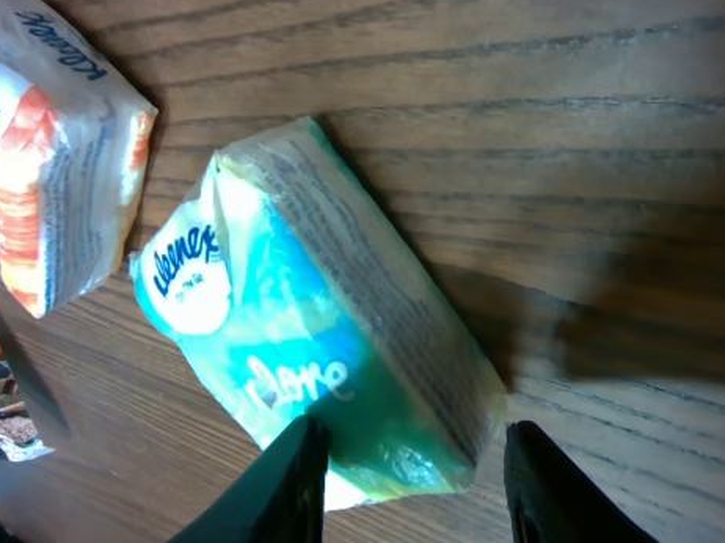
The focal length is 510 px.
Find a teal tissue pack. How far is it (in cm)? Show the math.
Pixel: (309, 314)
Opposite edges: (201, 179), (435, 494)
Apparent size = sqrt((435 - 201)**2 + (494 - 179)**2) = 392 px
Real size ~ 6.9 cm
Distance from the camera = focal length * real size / apparent size = 510 * 6.9 / 392 = 9.0 cm
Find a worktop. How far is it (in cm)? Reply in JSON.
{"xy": [684, 167], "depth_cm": 7.7}
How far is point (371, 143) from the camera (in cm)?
10.2
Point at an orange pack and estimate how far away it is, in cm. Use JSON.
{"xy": [41, 153], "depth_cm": 10.9}
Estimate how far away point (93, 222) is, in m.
0.136
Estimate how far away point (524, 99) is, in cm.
8.4
